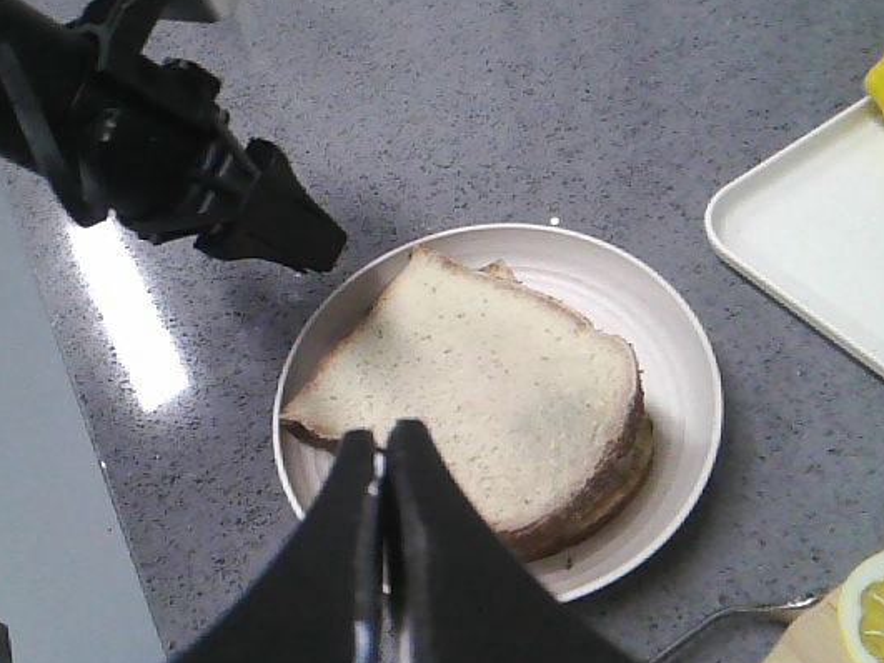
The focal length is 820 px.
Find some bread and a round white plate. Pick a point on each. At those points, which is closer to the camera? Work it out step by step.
Bread: pixel (525, 395), depth ≈ 33.1 cm
Round white plate: pixel (603, 282), depth ≈ 40.7 cm
Depths: 33.1 < 40.7
Closer: bread
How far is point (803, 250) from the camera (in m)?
0.40
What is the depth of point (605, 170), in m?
0.48
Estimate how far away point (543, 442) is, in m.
0.32
